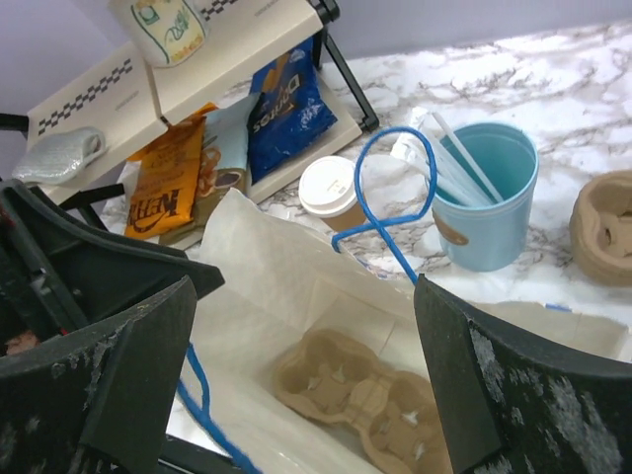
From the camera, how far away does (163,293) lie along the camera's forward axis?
129mm

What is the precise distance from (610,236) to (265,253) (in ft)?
1.18

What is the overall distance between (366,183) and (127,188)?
49.5 centimetres

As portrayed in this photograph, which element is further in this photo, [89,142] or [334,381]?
[89,142]

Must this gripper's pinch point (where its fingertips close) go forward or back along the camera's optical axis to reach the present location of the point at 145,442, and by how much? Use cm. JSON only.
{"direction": "back", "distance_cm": 4.2}

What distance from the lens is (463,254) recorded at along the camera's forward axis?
0.46m

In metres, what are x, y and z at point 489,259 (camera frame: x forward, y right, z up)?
(0.451, 0.199, -0.023)

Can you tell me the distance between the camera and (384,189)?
59.2 cm

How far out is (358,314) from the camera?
1.699 feet

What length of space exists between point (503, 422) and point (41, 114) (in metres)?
0.77

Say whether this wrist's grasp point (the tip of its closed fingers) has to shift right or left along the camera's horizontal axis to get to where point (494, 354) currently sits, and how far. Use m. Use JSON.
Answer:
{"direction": "right", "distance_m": 0.044}

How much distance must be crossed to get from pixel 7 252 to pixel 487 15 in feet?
2.32

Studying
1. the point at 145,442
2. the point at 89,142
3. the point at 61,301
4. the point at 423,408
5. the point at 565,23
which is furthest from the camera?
the point at 565,23

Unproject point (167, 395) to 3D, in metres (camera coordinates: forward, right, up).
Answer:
(0.122, -0.048, -0.050)

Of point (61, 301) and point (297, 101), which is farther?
point (297, 101)

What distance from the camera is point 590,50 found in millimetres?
567

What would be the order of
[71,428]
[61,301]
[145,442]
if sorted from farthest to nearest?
[61,301], [145,442], [71,428]

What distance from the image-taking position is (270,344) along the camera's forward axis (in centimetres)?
41.6

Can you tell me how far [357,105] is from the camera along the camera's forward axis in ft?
2.27

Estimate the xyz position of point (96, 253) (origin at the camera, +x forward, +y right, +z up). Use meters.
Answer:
(0.200, -0.115, -0.007)

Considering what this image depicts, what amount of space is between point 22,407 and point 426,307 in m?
0.11

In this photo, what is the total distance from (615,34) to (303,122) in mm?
476

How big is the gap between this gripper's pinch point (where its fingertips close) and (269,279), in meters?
0.22

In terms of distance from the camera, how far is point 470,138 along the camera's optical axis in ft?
1.37

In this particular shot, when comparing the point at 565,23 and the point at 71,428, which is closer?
the point at 71,428

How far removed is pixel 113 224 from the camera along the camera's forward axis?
2.626 ft

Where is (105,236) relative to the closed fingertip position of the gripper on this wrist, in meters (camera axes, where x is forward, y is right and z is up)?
(0.051, -0.105, 0.021)
